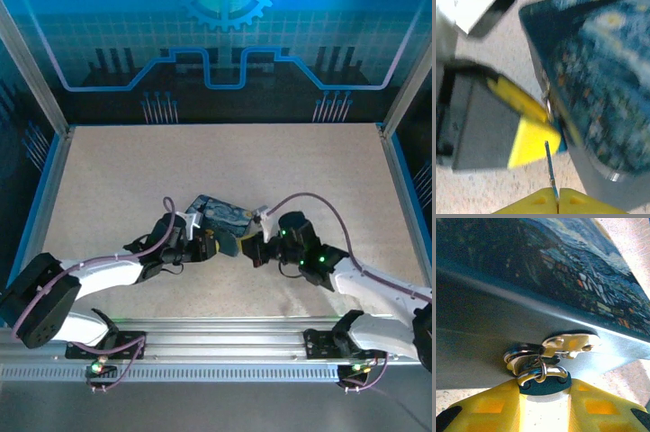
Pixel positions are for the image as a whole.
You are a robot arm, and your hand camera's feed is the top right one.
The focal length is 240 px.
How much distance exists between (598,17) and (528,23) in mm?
56

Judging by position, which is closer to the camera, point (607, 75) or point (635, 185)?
point (635, 185)

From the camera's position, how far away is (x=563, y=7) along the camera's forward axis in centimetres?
20.2

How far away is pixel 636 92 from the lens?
0.457 ft

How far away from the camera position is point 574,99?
144mm

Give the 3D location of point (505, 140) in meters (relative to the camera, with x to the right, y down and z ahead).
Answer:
(-0.022, 0.020, 0.145)

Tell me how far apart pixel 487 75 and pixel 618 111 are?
0.104 m

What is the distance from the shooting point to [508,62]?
1.244ft

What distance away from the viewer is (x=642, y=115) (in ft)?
0.424

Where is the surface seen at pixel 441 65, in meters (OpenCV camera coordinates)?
(-0.058, -0.023, 0.139)

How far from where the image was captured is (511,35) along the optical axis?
1.347 ft

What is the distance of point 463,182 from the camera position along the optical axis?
305mm

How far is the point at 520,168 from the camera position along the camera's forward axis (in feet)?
0.891

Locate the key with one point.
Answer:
(550, 168)

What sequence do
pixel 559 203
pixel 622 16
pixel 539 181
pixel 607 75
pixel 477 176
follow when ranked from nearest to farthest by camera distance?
1. pixel 559 203
2. pixel 607 75
3. pixel 622 16
4. pixel 539 181
5. pixel 477 176

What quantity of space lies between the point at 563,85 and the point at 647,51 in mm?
62

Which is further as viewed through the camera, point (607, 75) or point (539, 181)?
point (539, 181)

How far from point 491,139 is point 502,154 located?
0.037ft
